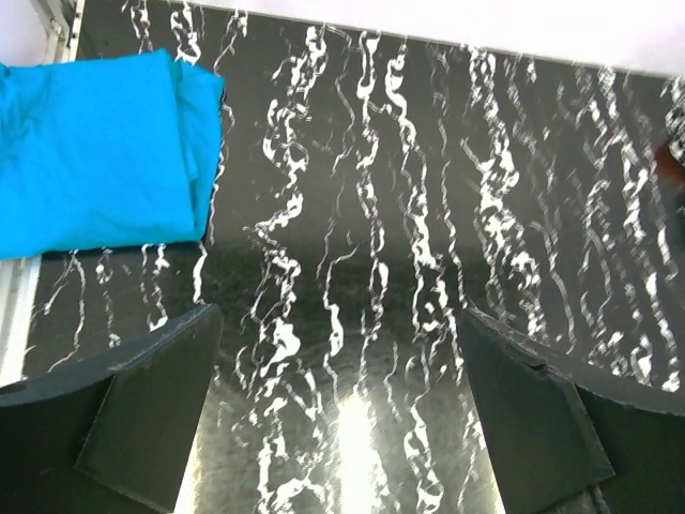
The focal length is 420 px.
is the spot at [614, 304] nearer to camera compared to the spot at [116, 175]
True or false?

False.

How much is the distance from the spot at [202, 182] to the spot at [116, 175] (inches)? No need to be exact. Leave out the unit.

3

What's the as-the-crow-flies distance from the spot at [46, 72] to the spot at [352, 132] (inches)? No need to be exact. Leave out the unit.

13

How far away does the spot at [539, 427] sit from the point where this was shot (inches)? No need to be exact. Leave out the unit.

4

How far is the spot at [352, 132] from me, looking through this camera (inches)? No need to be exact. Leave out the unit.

20

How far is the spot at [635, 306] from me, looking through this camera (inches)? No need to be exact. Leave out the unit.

21

